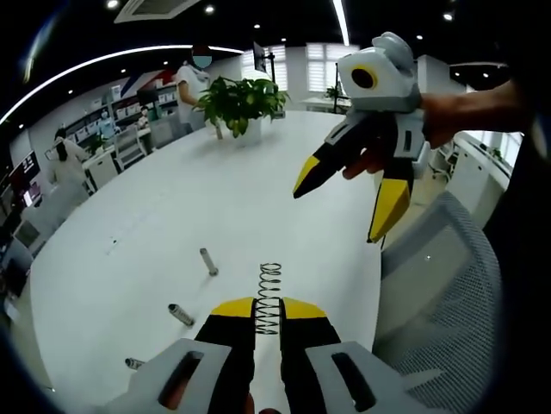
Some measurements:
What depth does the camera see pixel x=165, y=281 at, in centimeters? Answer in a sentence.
Relative to the camera, pixel x=165, y=281 sits at a depth of 26.7 cm.
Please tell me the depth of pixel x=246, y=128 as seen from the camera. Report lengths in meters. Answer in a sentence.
From the viewpoint of this photo, pixel x=246, y=128 is 0.683 m away.
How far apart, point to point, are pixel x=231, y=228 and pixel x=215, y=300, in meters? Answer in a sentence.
The real-world distance between pixel x=231, y=228 and pixel x=215, y=300 is approximately 0.158 m.
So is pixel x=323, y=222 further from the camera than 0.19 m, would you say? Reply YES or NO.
YES.
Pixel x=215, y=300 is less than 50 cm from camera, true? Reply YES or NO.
YES.
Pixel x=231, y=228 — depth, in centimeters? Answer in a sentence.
From the lens, pixel x=231, y=228 is about 36.5 cm away.
